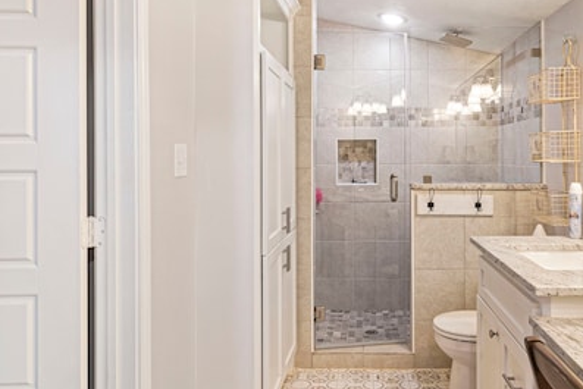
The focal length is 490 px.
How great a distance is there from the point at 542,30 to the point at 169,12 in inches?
90.2

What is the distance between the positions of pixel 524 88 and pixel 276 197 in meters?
1.77

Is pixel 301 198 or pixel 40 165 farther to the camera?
pixel 301 198

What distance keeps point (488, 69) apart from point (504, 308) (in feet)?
6.96

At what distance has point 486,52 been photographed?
3.19m

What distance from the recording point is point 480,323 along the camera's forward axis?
6.36 feet

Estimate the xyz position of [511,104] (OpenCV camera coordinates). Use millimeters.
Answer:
(1449, -590, 3073)

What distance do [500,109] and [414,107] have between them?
572 millimetres

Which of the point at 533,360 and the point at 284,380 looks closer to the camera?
the point at 533,360

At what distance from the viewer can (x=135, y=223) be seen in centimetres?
152

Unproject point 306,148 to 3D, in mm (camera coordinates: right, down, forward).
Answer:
(94, -268, 2884)

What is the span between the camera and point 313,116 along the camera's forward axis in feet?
9.56

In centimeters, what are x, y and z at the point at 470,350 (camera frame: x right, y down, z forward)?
(86, 75, 228)

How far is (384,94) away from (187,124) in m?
1.81

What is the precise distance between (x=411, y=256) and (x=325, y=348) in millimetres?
781

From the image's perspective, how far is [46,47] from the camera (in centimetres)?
148

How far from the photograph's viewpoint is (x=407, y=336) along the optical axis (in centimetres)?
303

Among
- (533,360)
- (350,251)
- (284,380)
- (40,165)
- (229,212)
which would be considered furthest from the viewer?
(350,251)

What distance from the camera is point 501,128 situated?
3.16m

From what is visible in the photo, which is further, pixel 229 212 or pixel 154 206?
pixel 229 212

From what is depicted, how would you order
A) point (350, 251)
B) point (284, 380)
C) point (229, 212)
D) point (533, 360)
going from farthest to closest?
point (350, 251), point (284, 380), point (229, 212), point (533, 360)

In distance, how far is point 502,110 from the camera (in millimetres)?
3145

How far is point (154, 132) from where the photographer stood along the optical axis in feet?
5.40
